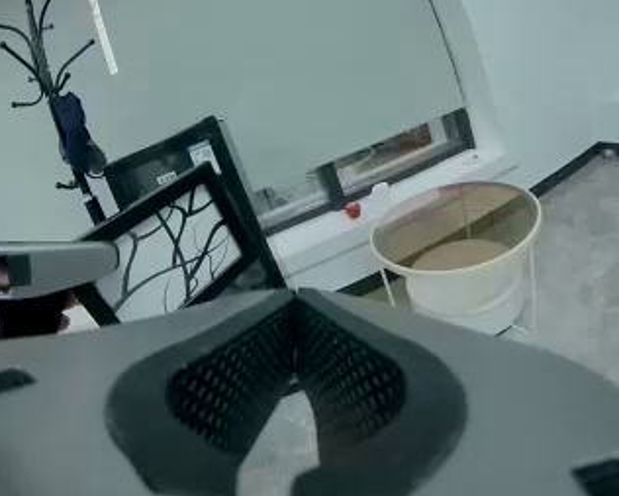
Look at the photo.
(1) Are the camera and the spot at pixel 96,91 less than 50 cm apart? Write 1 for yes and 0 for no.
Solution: 0
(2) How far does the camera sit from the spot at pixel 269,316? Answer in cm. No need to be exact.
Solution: 10 cm.
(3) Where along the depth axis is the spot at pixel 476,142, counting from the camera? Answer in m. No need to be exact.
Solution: 1.52 m.
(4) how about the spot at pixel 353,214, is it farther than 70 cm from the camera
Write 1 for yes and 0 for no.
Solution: 1
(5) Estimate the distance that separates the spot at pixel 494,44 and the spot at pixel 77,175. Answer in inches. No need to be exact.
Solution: 76 in.
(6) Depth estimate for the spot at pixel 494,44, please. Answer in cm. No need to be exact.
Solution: 112 cm.
